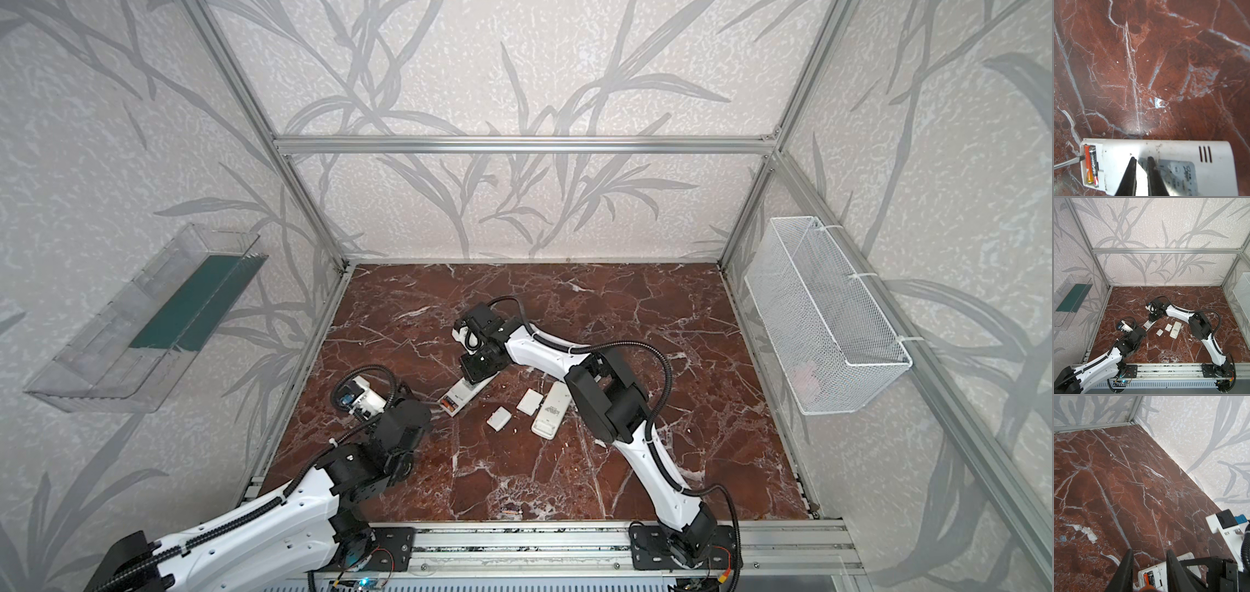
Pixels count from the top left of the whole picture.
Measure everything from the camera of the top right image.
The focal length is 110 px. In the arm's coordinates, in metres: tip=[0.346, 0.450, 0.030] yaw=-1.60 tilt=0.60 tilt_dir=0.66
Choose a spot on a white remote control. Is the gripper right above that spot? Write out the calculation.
White remote control: at (1165, 152)
Spot straight below the gripper: (1141, 158)
Gap right in the picture ≈ 0.022 m
Gap up in the picture ≈ 0.009 m
Picture right, in the arm's axes = (cos(yaw), sin(yaw)) = (cos(-1.60), sin(-1.60)) = (-0.029, -1.000)
Picture up, in the arm's axes = (-sin(yaw), cos(yaw)) = (1.000, -0.029)
Move = gap right · picture right + gap up · picture up = 0.022 · (-0.029, -1.000) + 0.009 · (1.000, -0.029) = (0.008, -0.022) m
Goal = tip + move = (0.346, 0.450) + (0.008, -0.022) = (0.354, 0.428) m
Distance to move = √(0.008² + (-0.022)²) = 0.023 m
Lined up (within 0.02 m)? 0.023 ≥ 0.02, so no
